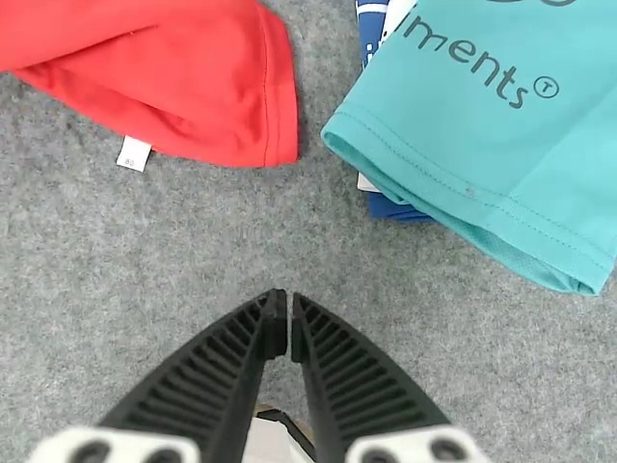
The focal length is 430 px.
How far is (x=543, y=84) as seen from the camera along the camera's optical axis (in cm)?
20.2

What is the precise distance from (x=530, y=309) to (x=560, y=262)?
0.098m

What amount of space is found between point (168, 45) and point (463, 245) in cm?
19.9

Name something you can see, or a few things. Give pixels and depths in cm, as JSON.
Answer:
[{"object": "teal shirt", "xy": [482, 125], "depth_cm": 19.5}]

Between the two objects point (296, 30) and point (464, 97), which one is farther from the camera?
point (296, 30)

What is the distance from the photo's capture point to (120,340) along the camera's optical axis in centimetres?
23.6

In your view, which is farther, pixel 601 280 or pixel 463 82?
pixel 463 82

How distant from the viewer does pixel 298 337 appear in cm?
12.1

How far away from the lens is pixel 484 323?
0.852ft

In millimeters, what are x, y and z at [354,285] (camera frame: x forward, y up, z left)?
(251, -31, -21)

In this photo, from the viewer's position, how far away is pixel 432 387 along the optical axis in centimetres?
25.5

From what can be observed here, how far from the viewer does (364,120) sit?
192 mm

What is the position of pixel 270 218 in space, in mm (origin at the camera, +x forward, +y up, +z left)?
(247, 8, 27)

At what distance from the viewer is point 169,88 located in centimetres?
23.0

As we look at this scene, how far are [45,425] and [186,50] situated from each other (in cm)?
21.3

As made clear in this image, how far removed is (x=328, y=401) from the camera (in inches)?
3.52

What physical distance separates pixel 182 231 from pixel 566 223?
188 millimetres
